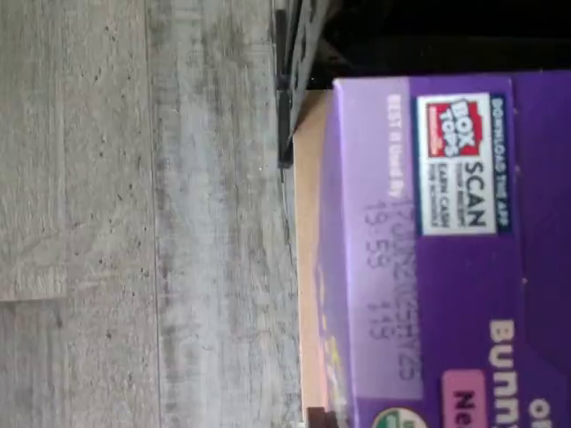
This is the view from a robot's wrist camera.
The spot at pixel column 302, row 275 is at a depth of 29 centimeters.
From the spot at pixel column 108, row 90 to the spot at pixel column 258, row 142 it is 11 centimeters.
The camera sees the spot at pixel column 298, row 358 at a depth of 36 centimeters.
